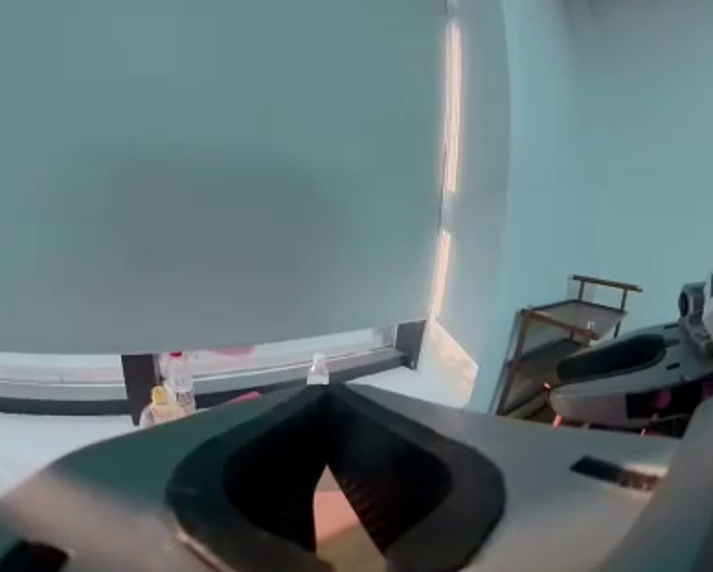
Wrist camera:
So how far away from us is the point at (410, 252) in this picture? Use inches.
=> Roughly 34.8 inches
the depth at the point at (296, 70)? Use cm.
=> Roughly 51.7 centimetres
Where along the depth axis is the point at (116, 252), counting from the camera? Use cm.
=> Roughly 41.7 centimetres
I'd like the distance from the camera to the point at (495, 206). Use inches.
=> Roughly 31.8 inches
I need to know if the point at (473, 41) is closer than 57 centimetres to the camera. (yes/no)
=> No
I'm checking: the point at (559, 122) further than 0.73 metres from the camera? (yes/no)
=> Yes
